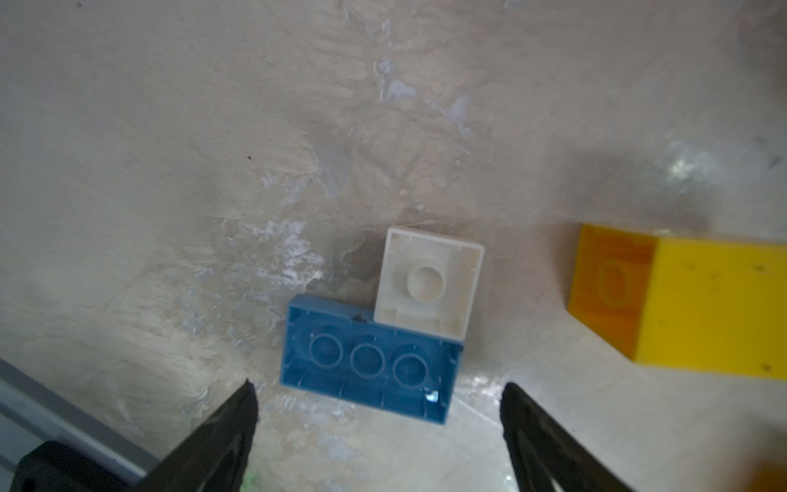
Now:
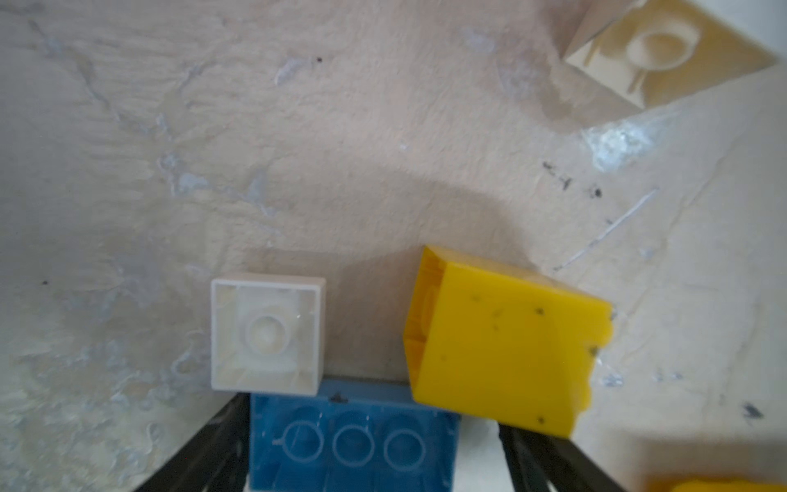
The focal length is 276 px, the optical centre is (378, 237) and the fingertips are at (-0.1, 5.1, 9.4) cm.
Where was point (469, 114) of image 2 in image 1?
[694, 71]
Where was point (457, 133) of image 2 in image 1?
[674, 89]
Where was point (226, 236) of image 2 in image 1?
[419, 147]
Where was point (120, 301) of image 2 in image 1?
[310, 188]
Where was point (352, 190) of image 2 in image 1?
[550, 126]
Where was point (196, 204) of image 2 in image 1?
[399, 112]
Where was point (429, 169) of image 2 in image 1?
[635, 120]
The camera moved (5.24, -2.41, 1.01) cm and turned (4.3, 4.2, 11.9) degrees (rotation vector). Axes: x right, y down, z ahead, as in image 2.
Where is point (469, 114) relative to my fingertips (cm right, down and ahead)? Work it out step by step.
Match in image 1: (694, 71)
Lens distortion: small
With the camera's turn undone = (694, 71) rotated by (-4.3, -4.2, -11.9) degrees = (605, 56)
Disparity in x = 605 − 469 = 136 px
Pixels from centre = 605 − 378 = 227 px
Depth = (focal length × move right − pixels from centre × move ahead) / disparity = (276 × 5.24 − 227 × 1.01) / 136 = (1446.24 − 229.27) / 136 = 1216.97 / 136 = 8.9 cm
Right of the camera ≈ 3.0 cm
Down from the camera ≈ -3.8 cm
From the fingertips = (right, down, depth) − fingertips = (3.0, -3.8, 8.9) − (-0.1, 5.1, 9.4) = (3.1, -8.9, -0.5) cm
Between the fingers? no
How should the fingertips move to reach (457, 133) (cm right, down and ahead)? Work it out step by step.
Match in image 1: (674, 89)
Lens distortion: small
With the camera's turn undone = (674, 89) rotated by (-4.3, -4.2, -11.9) degrees = (593, 74)
Disparity in x = 593 − 457 = 136 px
Pixels from centre = 593 − 378 = 215 px
Depth = (focal length × move right − pixels from centre × move ahead) / disparity = (276 × 5.24 − 215 × 1.01) / 136 = (1446.24 − 217.15) / 136 = 1229.09 / 136 = 9.0 cm
Right of the camera ≈ 2.6 cm
Down from the camera ≈ -3.2 cm
From the fingertips = (right, down, depth) − fingertips = (2.6, -3.2, 9.0) − (-0.1, 5.1, 9.4) = (2.7, -8.3, -0.4) cm
Between the fingers? no
